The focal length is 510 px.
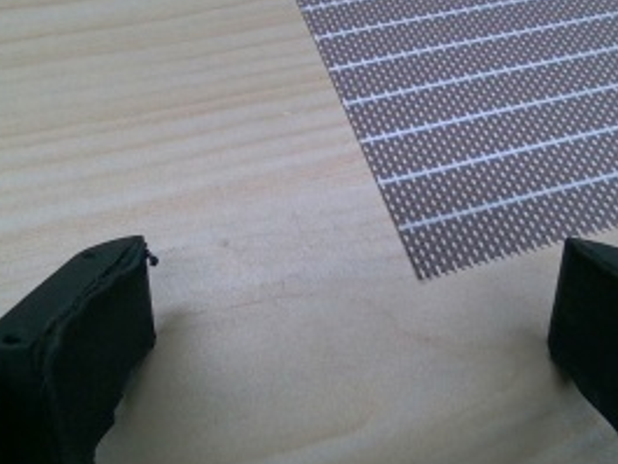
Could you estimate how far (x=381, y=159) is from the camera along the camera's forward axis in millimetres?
120

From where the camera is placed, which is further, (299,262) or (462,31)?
(462,31)

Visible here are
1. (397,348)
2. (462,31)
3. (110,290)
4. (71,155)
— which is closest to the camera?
(110,290)

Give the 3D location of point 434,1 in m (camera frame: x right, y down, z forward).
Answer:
(0.037, -0.068, 0.150)

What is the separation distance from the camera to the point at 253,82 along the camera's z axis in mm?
134

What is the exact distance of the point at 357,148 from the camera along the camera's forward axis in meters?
0.123

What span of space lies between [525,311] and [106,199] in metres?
0.094

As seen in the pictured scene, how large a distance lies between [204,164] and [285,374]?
0.054 metres

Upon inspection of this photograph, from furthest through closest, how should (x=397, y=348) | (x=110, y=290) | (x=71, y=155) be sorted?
(x=71, y=155)
(x=397, y=348)
(x=110, y=290)

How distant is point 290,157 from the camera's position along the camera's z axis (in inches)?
4.78

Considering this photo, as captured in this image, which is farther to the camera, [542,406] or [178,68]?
[178,68]

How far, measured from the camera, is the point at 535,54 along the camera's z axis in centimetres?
13.8

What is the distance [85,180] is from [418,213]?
77 mm

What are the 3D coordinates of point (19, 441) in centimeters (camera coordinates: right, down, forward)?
(-3.6, 2.6, 6.2)

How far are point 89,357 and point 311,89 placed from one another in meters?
0.089

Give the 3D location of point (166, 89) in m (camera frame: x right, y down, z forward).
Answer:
(-0.037, -0.037, 0.133)

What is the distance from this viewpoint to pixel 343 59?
137 millimetres

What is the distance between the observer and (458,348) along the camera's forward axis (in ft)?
0.323

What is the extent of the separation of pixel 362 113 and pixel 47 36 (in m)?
0.092

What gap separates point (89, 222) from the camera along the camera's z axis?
0.113 meters

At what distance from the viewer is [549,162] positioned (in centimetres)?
12.0

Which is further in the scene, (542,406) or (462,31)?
(462,31)

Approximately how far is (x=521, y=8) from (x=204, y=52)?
92mm
